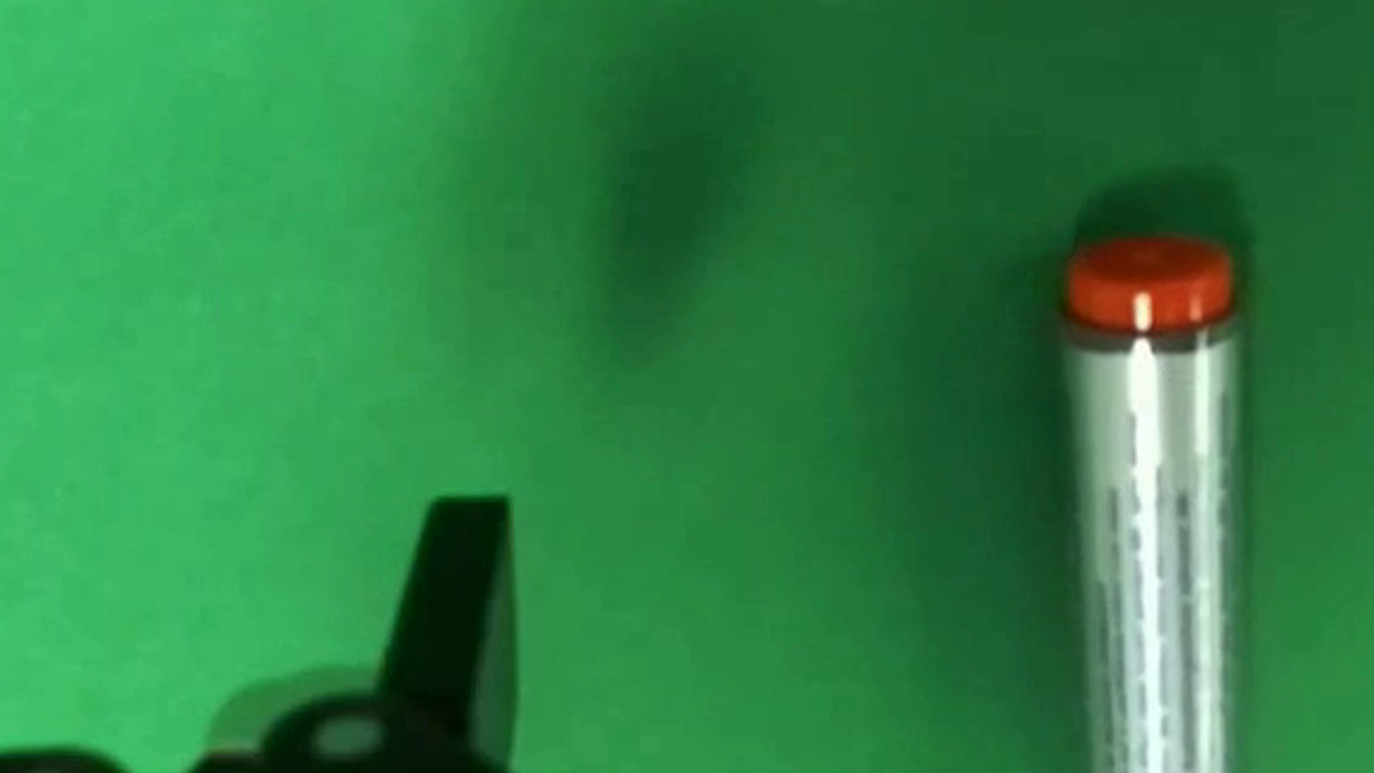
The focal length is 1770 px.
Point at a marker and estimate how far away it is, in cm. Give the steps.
Position in the image: (1165, 617)
Edge pixels: (1083, 590), (1239, 590)
Size in pixels = 1239 - 1083 = 156 px
True size: about 1.7 cm
Distance = focal length * true size / size in pixels = 1770 * 1.7 / 156 = 19.3 cm
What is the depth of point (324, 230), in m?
0.199
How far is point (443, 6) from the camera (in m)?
0.189
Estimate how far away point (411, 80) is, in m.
0.192
